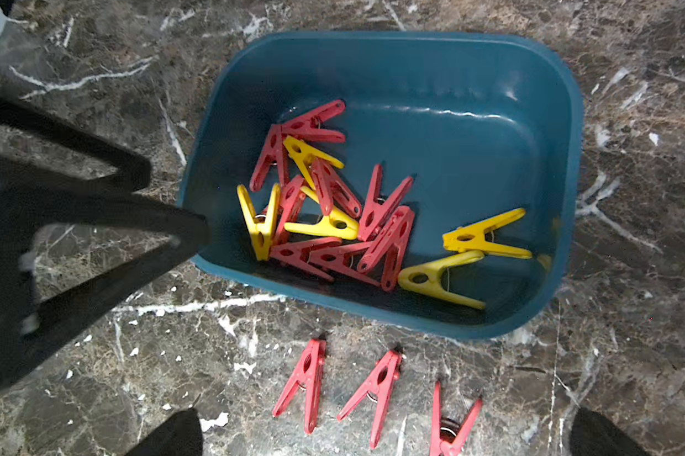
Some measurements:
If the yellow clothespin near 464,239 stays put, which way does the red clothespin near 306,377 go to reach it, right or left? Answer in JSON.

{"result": "right"}

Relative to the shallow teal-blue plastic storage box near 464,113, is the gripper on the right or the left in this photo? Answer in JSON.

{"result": "left"}

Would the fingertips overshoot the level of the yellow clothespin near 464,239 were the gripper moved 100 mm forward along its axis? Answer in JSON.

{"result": false}

